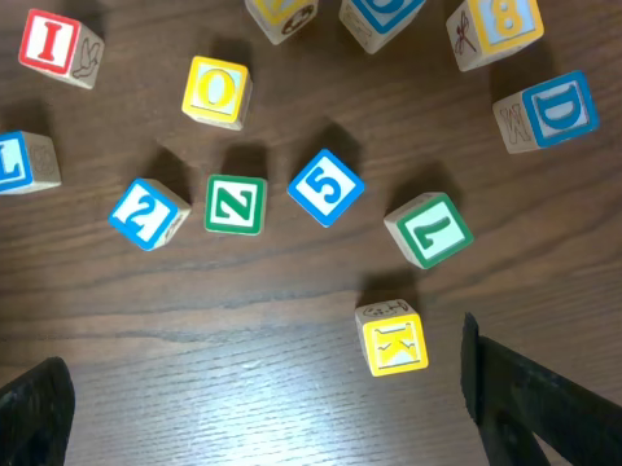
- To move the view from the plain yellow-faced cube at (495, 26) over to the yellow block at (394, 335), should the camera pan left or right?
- left
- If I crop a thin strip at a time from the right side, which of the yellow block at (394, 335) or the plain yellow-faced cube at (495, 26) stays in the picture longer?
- the yellow block
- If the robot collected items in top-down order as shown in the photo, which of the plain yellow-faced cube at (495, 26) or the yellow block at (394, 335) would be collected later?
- the yellow block
